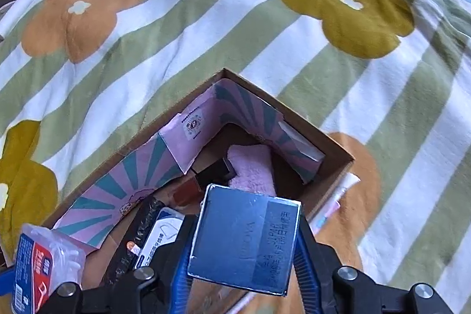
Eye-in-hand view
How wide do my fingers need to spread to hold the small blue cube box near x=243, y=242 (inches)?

1.4 inches

